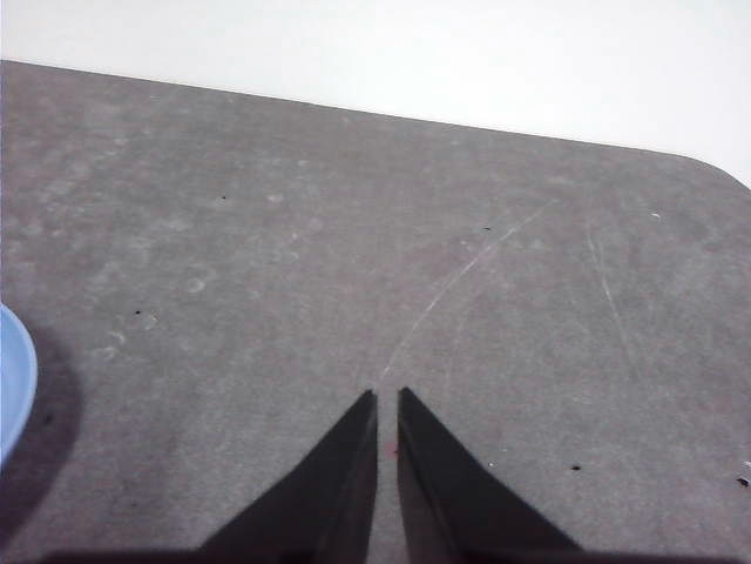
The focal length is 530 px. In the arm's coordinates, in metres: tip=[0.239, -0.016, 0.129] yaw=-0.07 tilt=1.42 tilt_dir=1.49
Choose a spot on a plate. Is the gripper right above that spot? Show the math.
Plate: pixel (15, 382)
Going straight down, the gripper lands: below the image
Error right in the image ≈ -0.157 m
Error up in the image ≈ 0.089 m
Image right, in the arm's axes = (cos(yaw), sin(yaw)) = (cos(-0.07), sin(-0.07)) = (0.998, -0.070)
Image up, in the arm's axes = (-sin(yaw), cos(yaw)) = (0.070, 0.998)
Move = error right × image right + error up × image up = -0.157 × (0.998, -0.070) + 0.089 × (0.070, 0.998) = (-0.150, 0.100) m
Target = tip + move = (0.239, -0.016) + (-0.150, 0.100) = (0.089, 0.084) m
Length of the move = √((-0.150)² + 0.100²) = 0.180 m
Lined up (within 0.02 m)? 0.180 ≥ 0.02, so no
